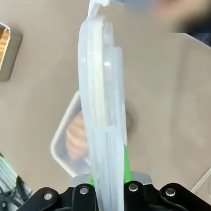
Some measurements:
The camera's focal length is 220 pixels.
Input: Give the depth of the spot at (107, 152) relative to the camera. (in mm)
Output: 105 millimeters
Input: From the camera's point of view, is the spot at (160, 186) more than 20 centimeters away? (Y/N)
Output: Y
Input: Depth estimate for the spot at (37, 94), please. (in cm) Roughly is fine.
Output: 62 centimeters
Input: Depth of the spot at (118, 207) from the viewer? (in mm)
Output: 104 millimeters
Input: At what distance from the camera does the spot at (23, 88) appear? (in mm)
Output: 660 millimeters
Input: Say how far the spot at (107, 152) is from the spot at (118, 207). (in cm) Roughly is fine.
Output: 3 centimeters
